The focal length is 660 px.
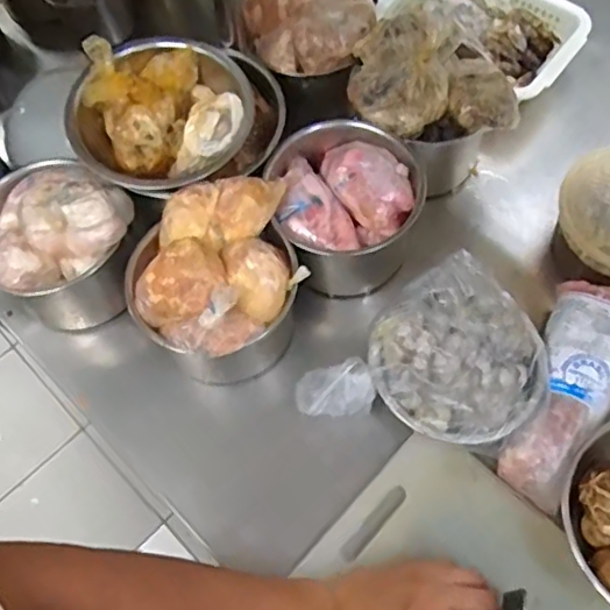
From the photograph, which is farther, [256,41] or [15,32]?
[15,32]

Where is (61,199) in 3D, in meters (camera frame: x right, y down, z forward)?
(-0.225, -0.098, 0.613)

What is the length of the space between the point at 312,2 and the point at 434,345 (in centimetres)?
40.6

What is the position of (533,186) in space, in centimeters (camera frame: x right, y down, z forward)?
(26.6, -13.8, 75.9)

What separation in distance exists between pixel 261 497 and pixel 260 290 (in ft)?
0.665

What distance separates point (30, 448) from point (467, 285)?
1359 mm

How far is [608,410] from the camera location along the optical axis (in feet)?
1.885

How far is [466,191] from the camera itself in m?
0.760

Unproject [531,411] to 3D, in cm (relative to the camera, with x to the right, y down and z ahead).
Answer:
(19.8, 9.3, 57.4)

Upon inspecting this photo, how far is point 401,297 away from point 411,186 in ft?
0.356

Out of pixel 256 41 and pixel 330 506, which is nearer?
pixel 330 506

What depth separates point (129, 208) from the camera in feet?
2.099

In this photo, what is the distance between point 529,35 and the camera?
2.583 feet

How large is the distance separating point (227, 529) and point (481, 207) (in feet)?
1.458

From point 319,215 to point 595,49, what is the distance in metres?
0.468

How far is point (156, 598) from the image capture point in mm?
416

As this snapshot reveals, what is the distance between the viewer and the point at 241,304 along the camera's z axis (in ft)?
1.836

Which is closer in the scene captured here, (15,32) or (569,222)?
(569,222)

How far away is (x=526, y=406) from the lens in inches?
22.66

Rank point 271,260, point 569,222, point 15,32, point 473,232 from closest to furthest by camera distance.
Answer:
point 271,260
point 569,222
point 473,232
point 15,32

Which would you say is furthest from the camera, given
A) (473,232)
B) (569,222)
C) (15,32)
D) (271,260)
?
(15,32)

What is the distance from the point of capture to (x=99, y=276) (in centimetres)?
67.9

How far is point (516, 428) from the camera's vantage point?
22.51 inches
